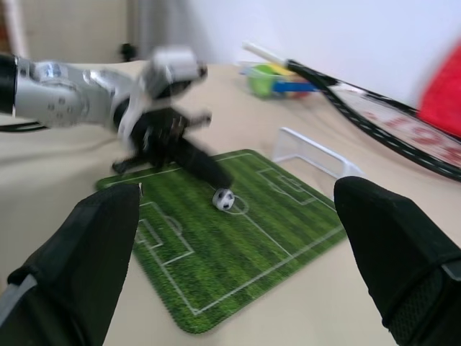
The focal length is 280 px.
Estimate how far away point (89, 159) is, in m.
0.34
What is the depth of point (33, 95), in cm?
26.4
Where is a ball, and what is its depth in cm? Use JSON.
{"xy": [222, 199], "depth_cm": 28.4}
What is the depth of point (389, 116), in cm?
66.2
